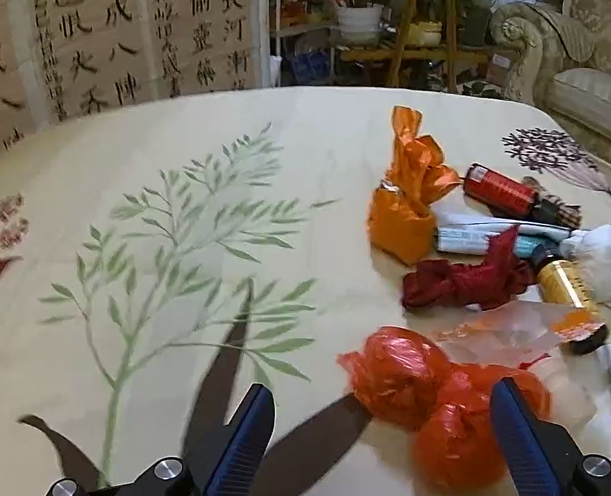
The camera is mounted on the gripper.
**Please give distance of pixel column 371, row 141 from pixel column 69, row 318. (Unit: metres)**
0.273 metres

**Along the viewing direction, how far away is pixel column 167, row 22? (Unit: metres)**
0.802 metres

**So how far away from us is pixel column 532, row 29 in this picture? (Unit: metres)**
1.209 metres

